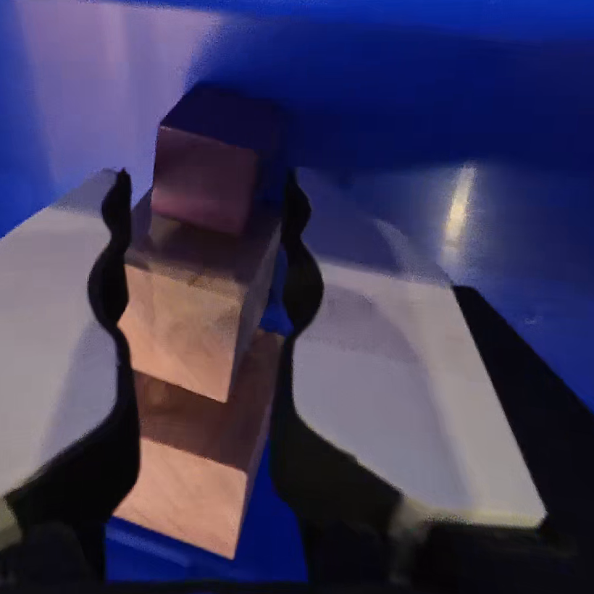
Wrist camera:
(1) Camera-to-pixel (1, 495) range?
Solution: 6.1 cm
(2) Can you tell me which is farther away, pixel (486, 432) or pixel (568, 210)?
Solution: Pixel (568, 210)
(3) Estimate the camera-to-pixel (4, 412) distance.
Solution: 6.9 cm
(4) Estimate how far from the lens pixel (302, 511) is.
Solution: 8.0 cm
